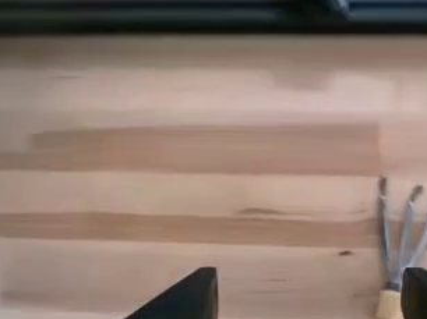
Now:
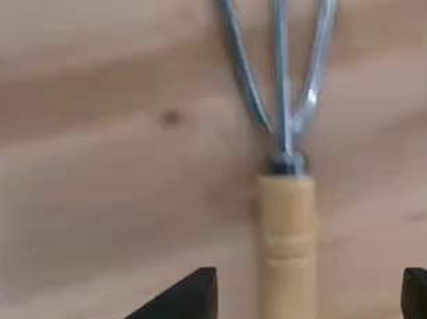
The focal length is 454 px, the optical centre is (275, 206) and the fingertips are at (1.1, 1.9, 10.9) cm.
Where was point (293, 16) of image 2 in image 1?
[415, 221]
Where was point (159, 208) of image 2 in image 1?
[326, 293]
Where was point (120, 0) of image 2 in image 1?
[337, 198]
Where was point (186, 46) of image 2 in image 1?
[361, 223]
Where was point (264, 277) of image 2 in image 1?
out of view
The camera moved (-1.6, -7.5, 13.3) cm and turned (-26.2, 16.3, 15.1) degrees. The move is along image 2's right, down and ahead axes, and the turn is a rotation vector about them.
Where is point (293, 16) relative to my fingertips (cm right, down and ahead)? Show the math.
Match in image 1: (415, 221)
Lens distortion: small
With the camera's turn undone = (415, 221) rotated by (26.2, -16.3, -15.1) degrees = (258, -17)
Parallax in x = 258 - 293 = -35 px
Pixels from centre = 258 - 275 = -17 px
Depth = (focal length * move right - pixels from centre * move ahead) / parallax = (454 * (-1.6) - (-17) * 13.3) / (-35) = (-726.4 - (-226.1)) / (-35) = -500.3 / (-35) = 14.3 cm
Right of the camera = (x - centre x) * depth / focal length = (293 - 275) * 14.3 / 454 = 0.6 cm
Down from the camera = (y - centre y) * depth / focal length = (16 - 206) * 14.3 / 454 = -6.0 cm
Offset = (right, down, depth) - fingertips = (0.6, -6.0, 14.3) - (1.1, 1.9, 10.9) = (-0.5, -7.9, 3.4) cm
Between the fingers? no
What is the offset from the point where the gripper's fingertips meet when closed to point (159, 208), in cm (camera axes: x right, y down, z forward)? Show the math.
Match in image 1: (326, 293)
Lens distortion: small
With the camera's turn undone = (326, 293) rotated by (26.2, -16.3, -15.1) degrees = (188, 83)
Parallax in y = 83 - 208 = -125 px
Pixels from centre = 83 - 206 = -123 px
Depth = (focal length * move down - pixels from centre * move ahead) / parallax = (454 * (-7.5) - (-123) * 13.3) / (-125) = (-3405 - (-1635.9)) / (-125) = -1769.1 / (-125) = 14.2 cm
Right of the camera = (x - centre x) * depth / focal length = (159 - 275) * 14.2 / 454 = -3.6 cm
Down from the camera = (y - centre y) * depth / focal length = (208 - 206) * 14.2 / 454 = 0.1 cm
Offset = (right, down, depth) - fingertips = (-3.6, 0.1, 14.2) - (1.1, 1.9, 10.9) = (-4.7, -1.8, 3.3) cm
Between the fingers? no
